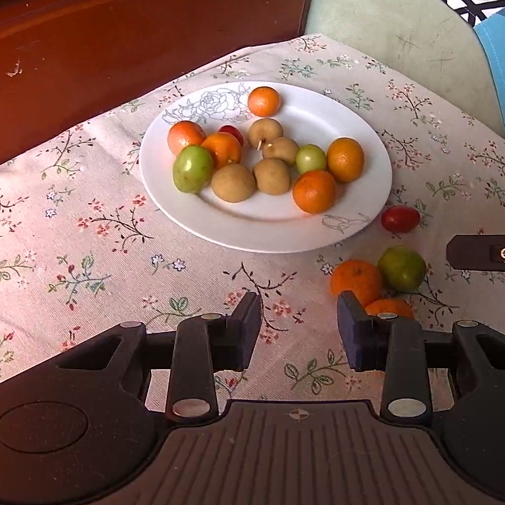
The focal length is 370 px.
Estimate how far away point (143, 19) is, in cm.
28.8
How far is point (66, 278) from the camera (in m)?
0.199
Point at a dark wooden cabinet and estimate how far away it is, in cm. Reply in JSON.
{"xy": [127, 4], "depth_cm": 26.3}
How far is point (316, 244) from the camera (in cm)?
23.8
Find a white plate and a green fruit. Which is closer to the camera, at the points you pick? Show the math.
White plate: pixel (349, 216), depth ≈ 25.9 cm
Green fruit: pixel (402, 268), depth ≈ 22.6 cm
Compare the depths: 22.6 < 25.9
Answer: green fruit
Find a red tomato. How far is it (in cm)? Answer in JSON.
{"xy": [400, 219], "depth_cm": 26.5}
